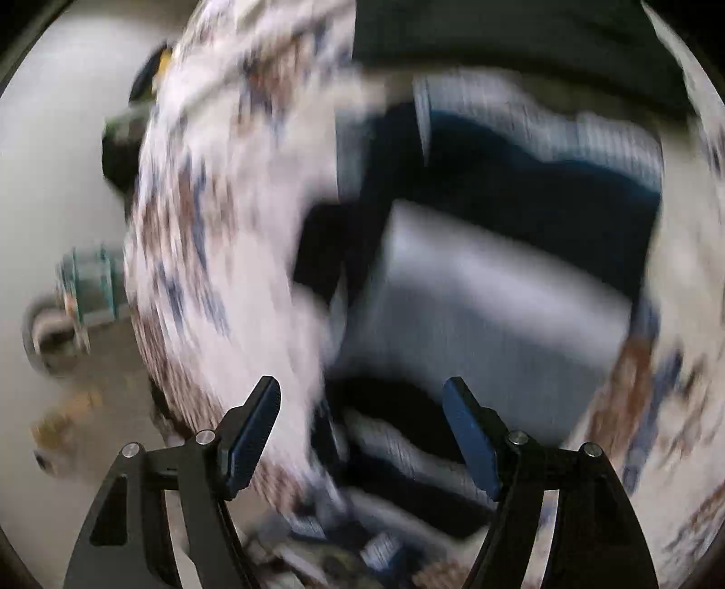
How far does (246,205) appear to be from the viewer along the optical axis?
0.307 meters

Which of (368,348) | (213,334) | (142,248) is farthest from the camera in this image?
(142,248)

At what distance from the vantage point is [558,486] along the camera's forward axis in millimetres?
58

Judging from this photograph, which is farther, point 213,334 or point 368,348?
point 213,334

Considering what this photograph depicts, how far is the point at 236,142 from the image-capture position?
0.300m

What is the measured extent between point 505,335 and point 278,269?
23.2cm

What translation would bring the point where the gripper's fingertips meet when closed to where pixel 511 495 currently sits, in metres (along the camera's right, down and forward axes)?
(0.036, 0.010, -0.078)

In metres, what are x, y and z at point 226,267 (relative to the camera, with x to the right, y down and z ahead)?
(-0.181, -0.053, 0.346)

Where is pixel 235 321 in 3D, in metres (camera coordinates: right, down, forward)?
(-0.171, 0.019, 0.358)

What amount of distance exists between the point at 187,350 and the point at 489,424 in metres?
0.547

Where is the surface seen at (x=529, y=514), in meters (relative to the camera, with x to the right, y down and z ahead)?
(0.040, 0.049, 0.044)

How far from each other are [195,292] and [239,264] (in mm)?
145

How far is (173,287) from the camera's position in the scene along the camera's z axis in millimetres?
454

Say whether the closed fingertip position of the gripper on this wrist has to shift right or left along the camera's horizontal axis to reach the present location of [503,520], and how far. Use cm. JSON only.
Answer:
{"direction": "right", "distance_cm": 3.1}

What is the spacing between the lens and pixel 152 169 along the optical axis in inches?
17.95

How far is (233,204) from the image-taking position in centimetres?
31.8

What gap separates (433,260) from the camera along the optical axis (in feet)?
0.687

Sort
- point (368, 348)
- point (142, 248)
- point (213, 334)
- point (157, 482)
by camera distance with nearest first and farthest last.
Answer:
point (157, 482) → point (368, 348) → point (213, 334) → point (142, 248)

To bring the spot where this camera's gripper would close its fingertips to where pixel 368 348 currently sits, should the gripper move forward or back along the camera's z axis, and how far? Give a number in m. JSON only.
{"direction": "forward", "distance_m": 0.128}

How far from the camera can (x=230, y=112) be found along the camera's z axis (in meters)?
0.297

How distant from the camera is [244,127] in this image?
289mm

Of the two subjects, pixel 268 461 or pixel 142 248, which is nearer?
pixel 268 461

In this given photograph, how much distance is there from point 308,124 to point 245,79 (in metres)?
0.175

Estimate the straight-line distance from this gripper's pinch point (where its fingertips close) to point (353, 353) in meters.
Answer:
0.138

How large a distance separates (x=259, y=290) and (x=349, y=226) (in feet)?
0.473

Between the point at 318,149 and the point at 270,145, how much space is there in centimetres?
7.6
